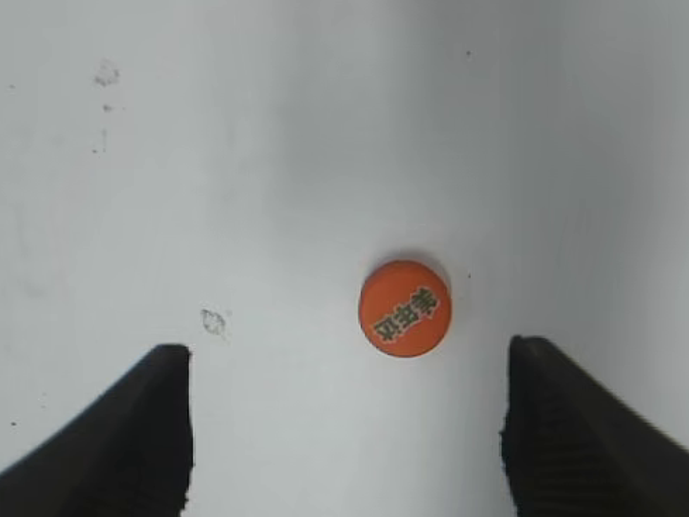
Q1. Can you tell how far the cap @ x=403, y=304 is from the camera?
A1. Approx. 0.214 metres.

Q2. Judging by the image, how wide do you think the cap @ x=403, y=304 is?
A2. Approx. 0.029 metres.

